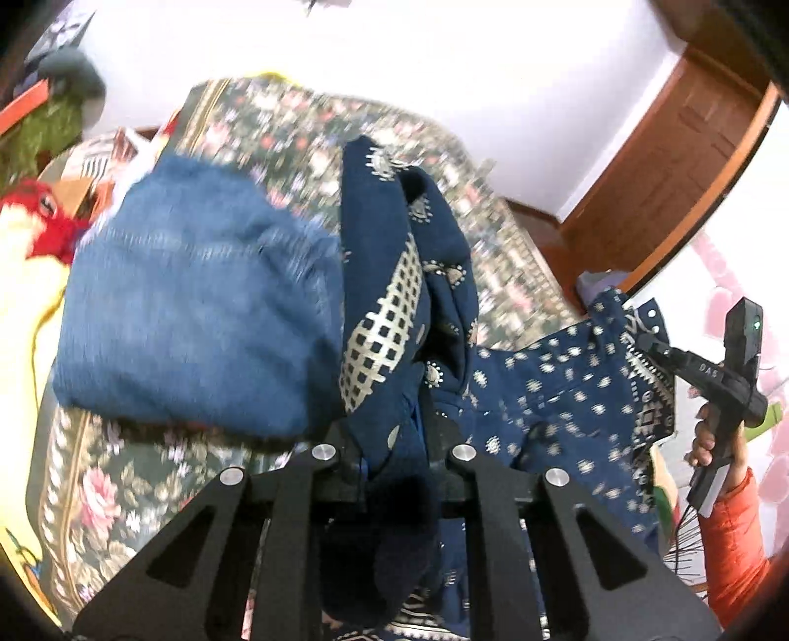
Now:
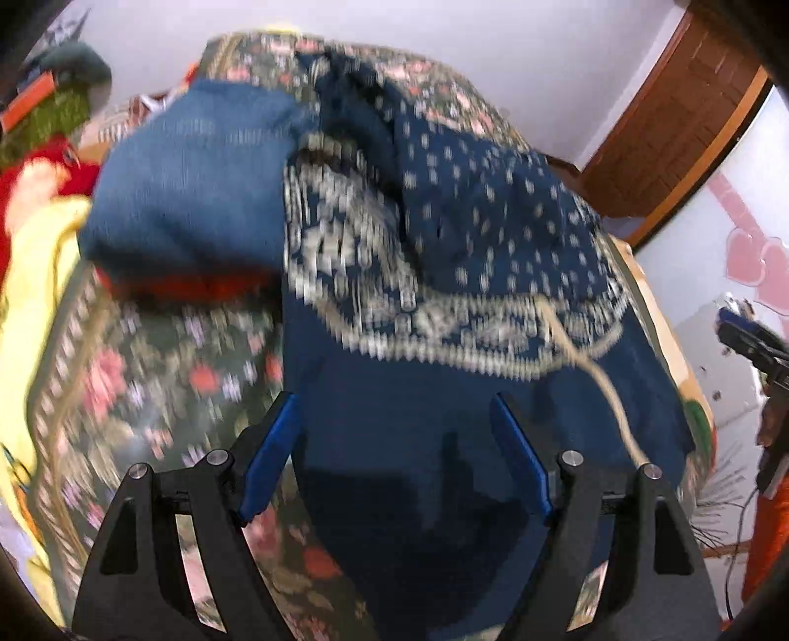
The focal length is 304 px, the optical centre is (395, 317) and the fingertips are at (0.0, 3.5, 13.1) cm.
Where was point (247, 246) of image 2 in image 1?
[222, 415]
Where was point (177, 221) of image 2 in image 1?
[146, 389]
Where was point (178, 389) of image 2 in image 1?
[169, 517]
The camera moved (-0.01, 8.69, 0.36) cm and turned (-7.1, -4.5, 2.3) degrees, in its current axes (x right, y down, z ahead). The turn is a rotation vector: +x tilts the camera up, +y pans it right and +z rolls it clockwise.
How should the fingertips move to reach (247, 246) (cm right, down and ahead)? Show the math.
Match in image 1: (222, 415)
Lens distortion: too large to triangulate
Depth ≈ 16.7 cm
Right of the camera ≈ -9.1 cm
Down from the camera ≈ -4.4 cm
From the fingertips = (right, down, depth) - fingertips = (-9.1, -4.4, 16.7) - (0.0, 3.5, 13.1) = (-9.1, -7.9, 3.6) cm
Between the fingers? no
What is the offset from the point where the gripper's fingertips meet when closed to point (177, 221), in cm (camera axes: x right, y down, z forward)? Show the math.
Match in image 1: (146, 389)
Lens distortion: too large to triangulate
Depth ≈ 14.1 cm
Right of the camera ≈ -13.1 cm
Down from the camera ≈ -5.8 cm
From the fingertips = (right, down, depth) - fingertips = (-13.1, -5.8, 14.1) - (0.0, 3.5, 13.1) = (-13.1, -9.3, 1.0) cm
Between the fingers? no
